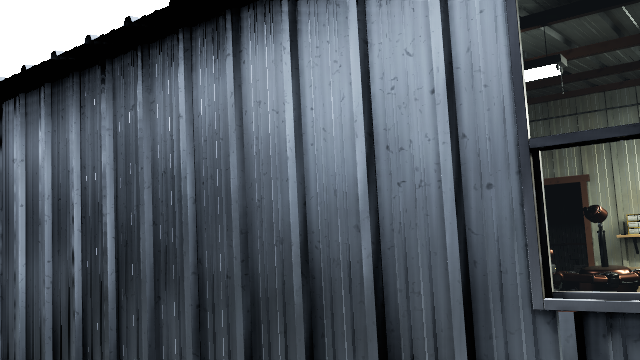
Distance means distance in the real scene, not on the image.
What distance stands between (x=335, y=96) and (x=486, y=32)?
1.864 feet

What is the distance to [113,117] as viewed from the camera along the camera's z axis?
2.83 m

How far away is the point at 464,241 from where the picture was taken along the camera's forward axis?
1680 mm

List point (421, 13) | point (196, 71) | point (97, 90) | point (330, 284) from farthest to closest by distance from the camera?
point (97, 90), point (196, 71), point (330, 284), point (421, 13)

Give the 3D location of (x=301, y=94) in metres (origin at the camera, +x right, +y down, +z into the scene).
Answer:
(-0.070, -0.323, 2.099)

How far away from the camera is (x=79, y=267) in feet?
9.63

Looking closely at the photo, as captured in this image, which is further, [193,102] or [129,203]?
[129,203]

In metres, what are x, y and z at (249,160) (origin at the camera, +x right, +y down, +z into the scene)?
(-0.285, -0.079, 2.245)

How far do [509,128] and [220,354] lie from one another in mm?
1460

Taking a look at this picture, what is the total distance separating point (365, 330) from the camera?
1.88 metres

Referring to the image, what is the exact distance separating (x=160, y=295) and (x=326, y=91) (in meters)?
1.25

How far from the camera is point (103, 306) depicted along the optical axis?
2.80 meters

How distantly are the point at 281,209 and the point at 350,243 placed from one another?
13.32 inches

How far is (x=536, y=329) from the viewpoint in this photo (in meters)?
1.55

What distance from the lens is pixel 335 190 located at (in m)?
1.98

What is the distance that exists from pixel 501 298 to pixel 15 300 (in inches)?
116.58

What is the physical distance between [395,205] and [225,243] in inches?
32.04

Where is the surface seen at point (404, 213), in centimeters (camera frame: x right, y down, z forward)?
(27.6, 10.9, 181.5)

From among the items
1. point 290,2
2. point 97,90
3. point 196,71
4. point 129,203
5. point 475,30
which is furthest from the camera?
point 97,90

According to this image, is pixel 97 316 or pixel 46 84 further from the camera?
pixel 46 84

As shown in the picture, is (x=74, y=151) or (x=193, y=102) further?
(x=74, y=151)

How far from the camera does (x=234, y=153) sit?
2253 millimetres

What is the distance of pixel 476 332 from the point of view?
1653 mm
